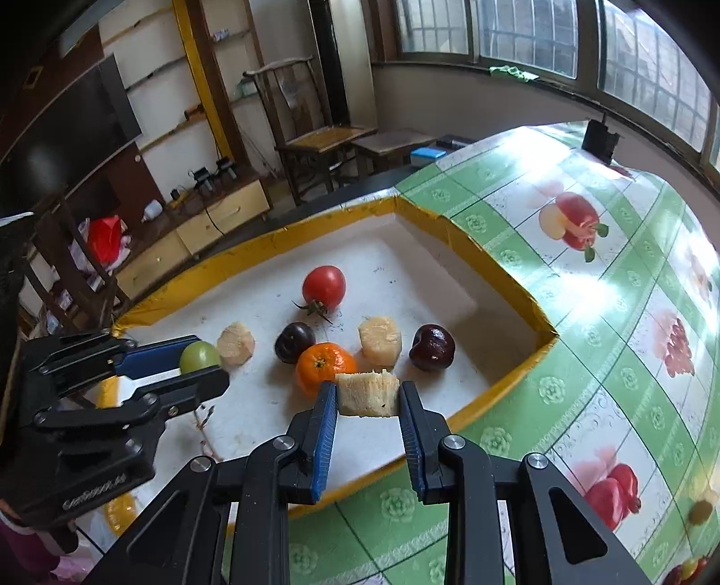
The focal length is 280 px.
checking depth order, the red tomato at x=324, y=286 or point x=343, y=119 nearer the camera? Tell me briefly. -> The red tomato at x=324, y=286, it seems.
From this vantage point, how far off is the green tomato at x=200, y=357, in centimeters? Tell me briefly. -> Looks like 13.2 cm.
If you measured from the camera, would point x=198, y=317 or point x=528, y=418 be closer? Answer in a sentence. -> It looks like point x=528, y=418 is nearer.
